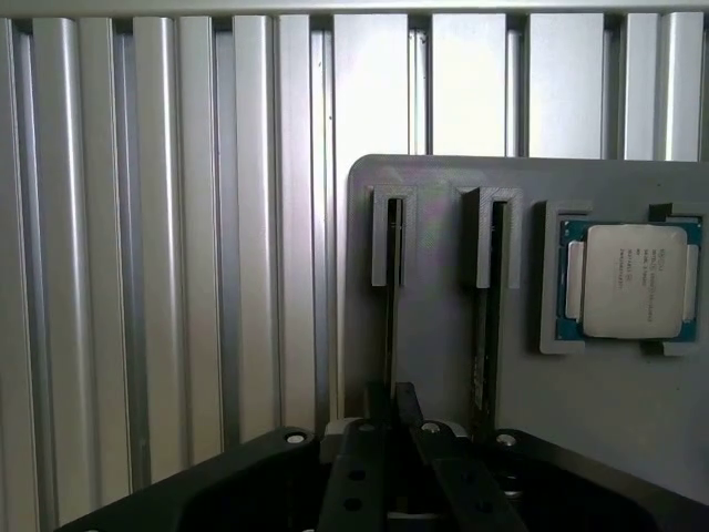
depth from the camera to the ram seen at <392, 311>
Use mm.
169 millimetres
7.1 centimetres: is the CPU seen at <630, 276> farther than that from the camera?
Yes
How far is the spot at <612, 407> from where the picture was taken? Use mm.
175 millimetres
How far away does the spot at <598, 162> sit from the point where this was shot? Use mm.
171 millimetres
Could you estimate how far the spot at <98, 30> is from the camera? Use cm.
17.4 centimetres
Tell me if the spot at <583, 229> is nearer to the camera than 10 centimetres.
No
